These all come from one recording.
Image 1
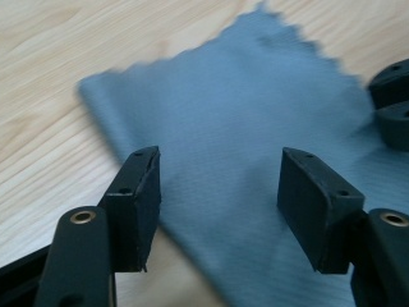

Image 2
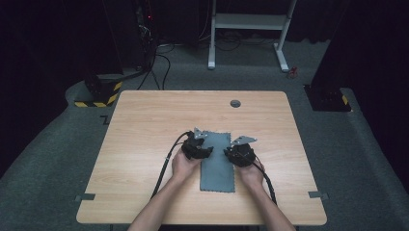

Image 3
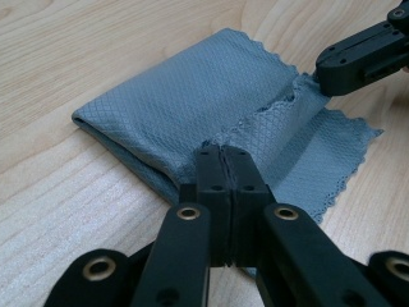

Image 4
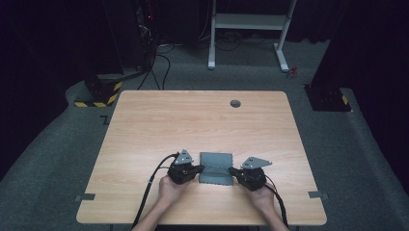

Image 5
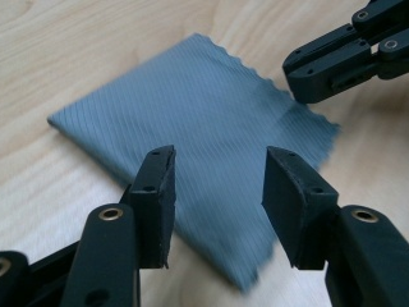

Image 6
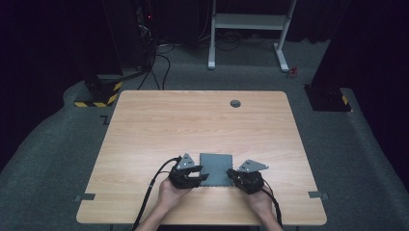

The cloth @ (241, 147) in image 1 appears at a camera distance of 4.3 inches.
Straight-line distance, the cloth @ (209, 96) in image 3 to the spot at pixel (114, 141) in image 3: 2.3 inches.
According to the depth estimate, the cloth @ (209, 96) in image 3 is 6.0 inches from the camera.
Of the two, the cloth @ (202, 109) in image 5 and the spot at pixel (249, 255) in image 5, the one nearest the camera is the spot at pixel (249, 255) in image 5.
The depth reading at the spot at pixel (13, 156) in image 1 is 4.5 inches.
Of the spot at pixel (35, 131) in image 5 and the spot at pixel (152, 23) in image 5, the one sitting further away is the spot at pixel (152, 23) in image 5.
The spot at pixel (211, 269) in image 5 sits 4.7 inches from the camera.
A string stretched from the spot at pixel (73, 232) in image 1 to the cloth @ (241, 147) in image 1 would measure 2.6 inches.
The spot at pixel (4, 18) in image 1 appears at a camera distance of 6.2 inches.
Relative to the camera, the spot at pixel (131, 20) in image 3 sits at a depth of 7.9 inches.
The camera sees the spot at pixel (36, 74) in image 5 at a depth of 6.6 inches.
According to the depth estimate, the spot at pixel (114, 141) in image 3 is 4.9 inches from the camera.
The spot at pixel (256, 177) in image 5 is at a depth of 5.6 inches.
